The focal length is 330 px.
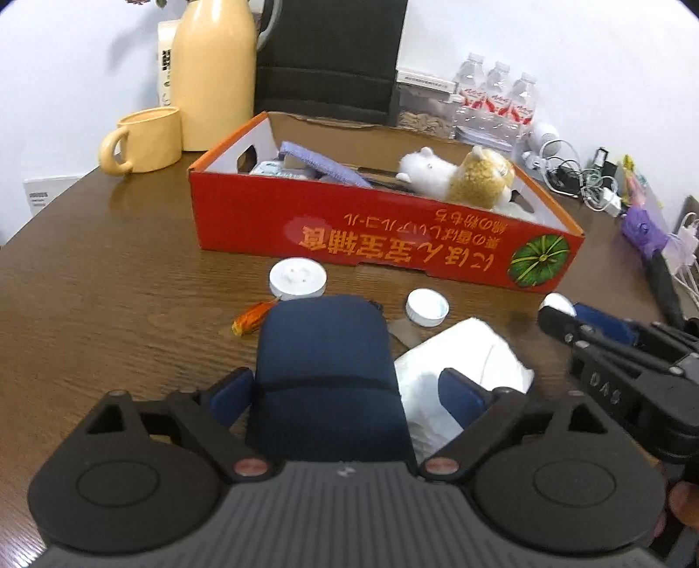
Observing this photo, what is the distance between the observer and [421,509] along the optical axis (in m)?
0.047

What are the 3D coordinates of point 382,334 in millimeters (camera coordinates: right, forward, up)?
(17, 161, -21)

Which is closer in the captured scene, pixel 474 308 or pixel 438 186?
pixel 474 308

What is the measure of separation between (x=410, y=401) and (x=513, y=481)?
0.357 ft

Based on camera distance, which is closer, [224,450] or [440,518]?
[440,518]

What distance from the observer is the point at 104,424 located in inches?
2.75

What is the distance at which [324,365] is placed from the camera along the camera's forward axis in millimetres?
144

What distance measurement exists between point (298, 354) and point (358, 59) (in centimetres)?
52.5

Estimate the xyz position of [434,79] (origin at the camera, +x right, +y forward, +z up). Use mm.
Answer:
(141, 436, 345)

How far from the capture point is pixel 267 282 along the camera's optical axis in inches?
9.08

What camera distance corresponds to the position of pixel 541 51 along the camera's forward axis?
0.468 metres

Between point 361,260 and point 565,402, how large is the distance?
0.189 meters

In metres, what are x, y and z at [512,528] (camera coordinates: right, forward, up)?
(0.027, 0.038, -0.039)

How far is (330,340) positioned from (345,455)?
0.189ft

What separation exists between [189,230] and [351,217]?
0.154 meters

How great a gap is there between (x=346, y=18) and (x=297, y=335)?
545mm

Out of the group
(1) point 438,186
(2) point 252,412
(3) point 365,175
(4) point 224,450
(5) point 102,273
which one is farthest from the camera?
(3) point 365,175

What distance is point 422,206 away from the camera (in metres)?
0.214

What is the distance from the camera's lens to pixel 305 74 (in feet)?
1.564

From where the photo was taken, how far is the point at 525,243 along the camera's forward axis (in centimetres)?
23.0

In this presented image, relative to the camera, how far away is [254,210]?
0.726 ft

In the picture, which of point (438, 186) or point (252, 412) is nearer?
point (252, 412)

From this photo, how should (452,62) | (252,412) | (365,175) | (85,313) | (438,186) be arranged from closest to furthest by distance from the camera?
(252,412), (85,313), (438,186), (365,175), (452,62)
